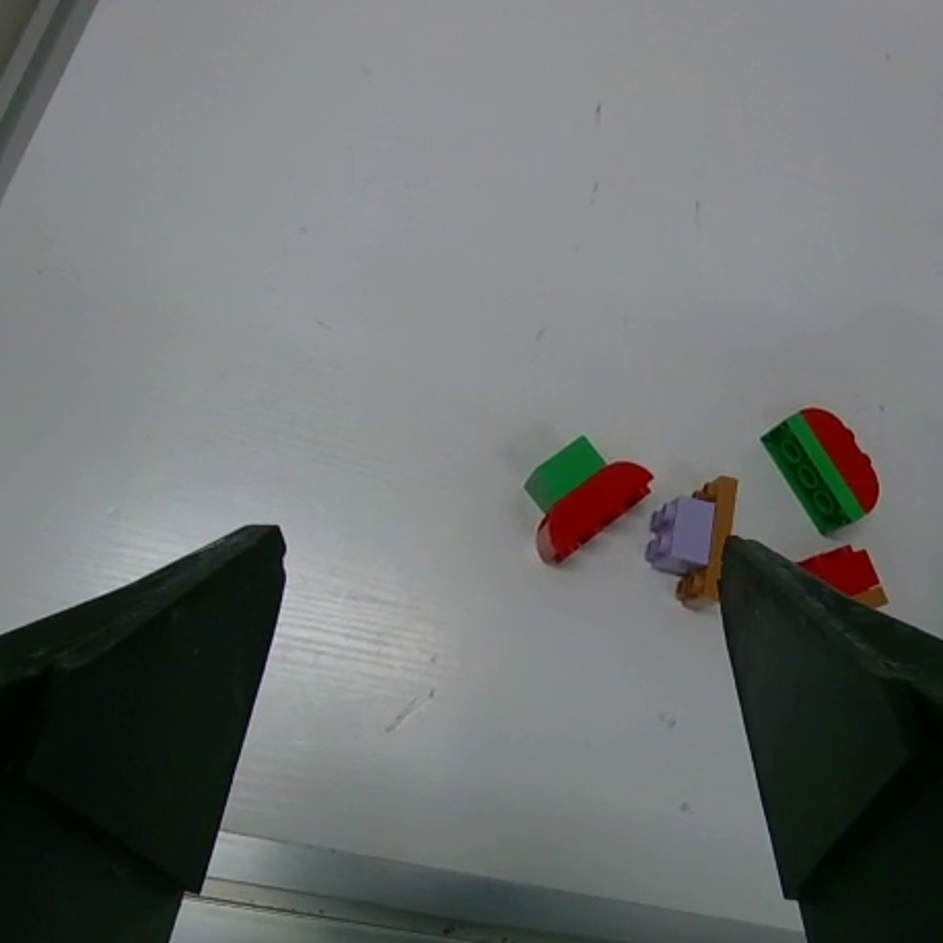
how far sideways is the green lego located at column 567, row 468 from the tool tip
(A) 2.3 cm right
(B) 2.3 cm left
(A) 2.3 cm right
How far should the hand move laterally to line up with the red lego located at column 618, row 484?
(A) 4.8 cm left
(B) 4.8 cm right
(B) 4.8 cm right
